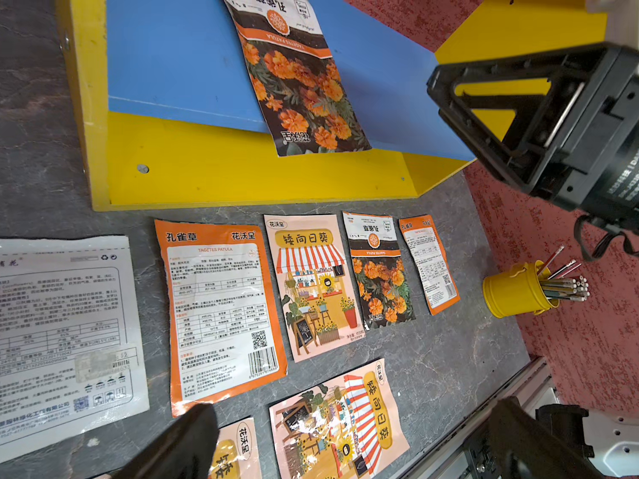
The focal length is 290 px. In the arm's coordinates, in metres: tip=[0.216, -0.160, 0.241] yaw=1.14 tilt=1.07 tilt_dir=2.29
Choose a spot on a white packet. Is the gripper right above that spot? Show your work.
White packet: pixel (44, 344)
Spot straight below the gripper: (198, 409)
Gap right in the image ~ -0.115 m
Gap up in the image ~ 0.040 m
Image right, in the arm's axes = (cos(yaw), sin(yaw)) = (cos(1.14), sin(1.14)) = (0.418, 0.909)
Image up, in the arm's axes = (-sin(yaw), cos(yaw)) = (-0.909, 0.418)
Move = gap right * image right + gap up * image up = -0.115 * (0.418, 0.909) + 0.040 * (-0.909, 0.418) = (-0.084, -0.088) m
New position = tip + move = (0.216, -0.160) + (-0.084, -0.088) = (0.132, -0.248) m
Distance to move = sqrt((-0.084)**2 + (-0.088)**2) = 0.122 m
Lined up (within 0.02 m)? 0.122 >= 0.02, so no
